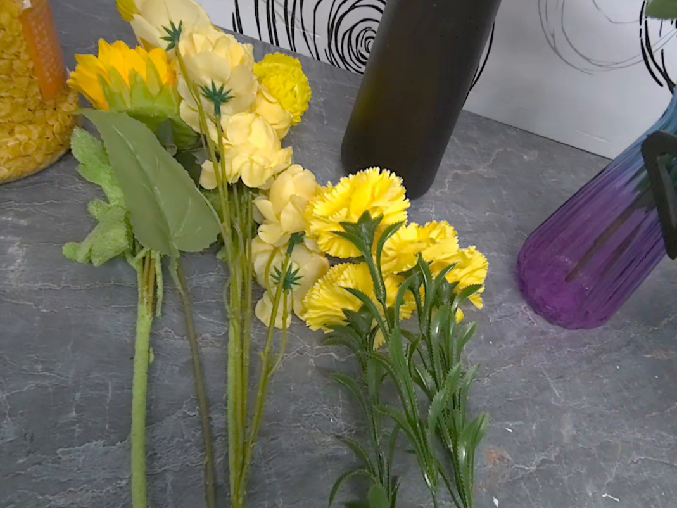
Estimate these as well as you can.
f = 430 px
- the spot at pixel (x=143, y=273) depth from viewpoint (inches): 12.1
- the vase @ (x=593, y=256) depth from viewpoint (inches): 12.7
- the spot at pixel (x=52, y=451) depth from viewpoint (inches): 9.6
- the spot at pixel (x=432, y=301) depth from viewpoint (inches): 11.3
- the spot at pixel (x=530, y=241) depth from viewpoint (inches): 14.7
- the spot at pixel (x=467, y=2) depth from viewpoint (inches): 11.8
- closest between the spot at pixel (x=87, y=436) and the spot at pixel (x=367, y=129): spot at pixel (x=87, y=436)
